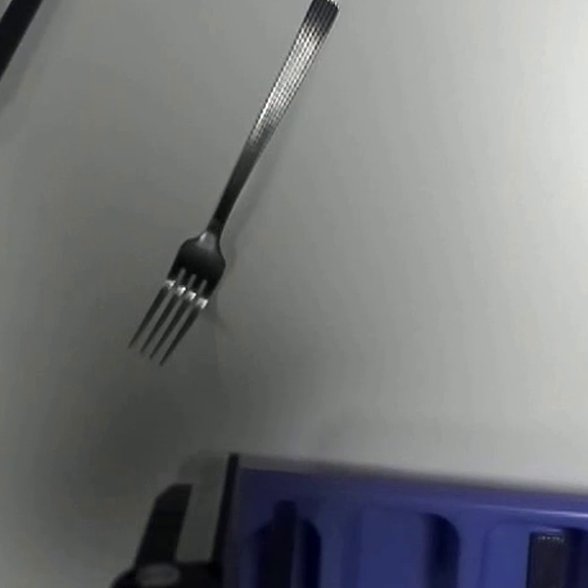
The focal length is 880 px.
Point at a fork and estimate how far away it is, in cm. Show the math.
Pixel: (198, 265)
Opposite edges: (150, 358), (337, 8)
Apparent size = sqrt((337 - 150)^2 + (358 - 8)^2) = 397 px
Actual size: about 20.2 cm
Distance = focal length * actual size / apparent size = 880 * 20.2 / 397 = 44.8 cm
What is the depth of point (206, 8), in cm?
43.8
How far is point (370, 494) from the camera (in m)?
0.426
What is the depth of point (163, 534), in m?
0.129
